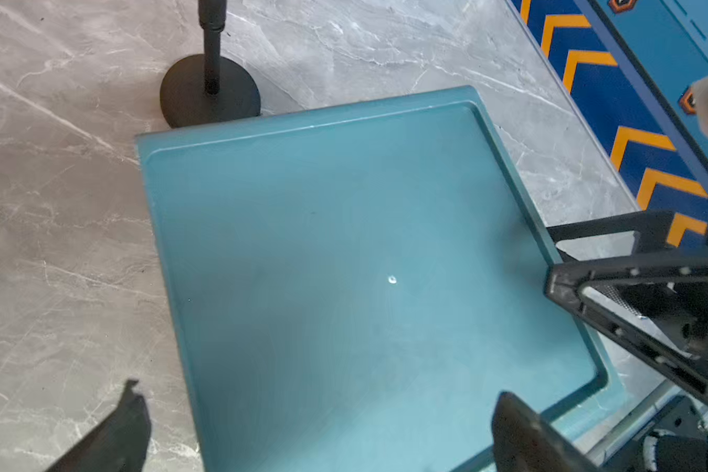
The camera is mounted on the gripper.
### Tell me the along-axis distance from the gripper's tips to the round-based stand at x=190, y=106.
~34.3 cm

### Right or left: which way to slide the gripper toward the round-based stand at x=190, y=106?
left

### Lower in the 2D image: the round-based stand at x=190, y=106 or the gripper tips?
the gripper tips

